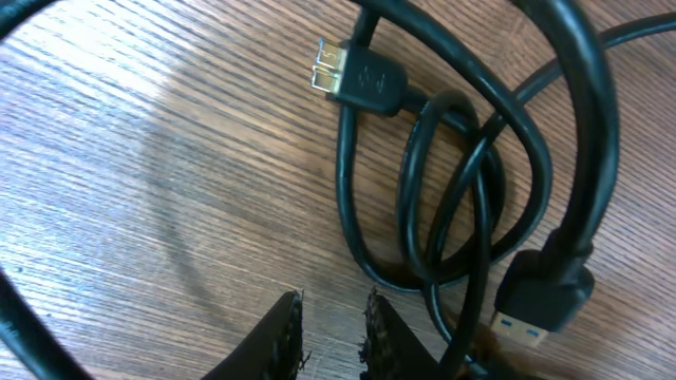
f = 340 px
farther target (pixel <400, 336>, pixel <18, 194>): Pixel <18, 194>
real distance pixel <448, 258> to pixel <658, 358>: 5in
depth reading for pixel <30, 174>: 4in
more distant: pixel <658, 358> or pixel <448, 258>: Pixel <658, 358>
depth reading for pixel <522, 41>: 5in
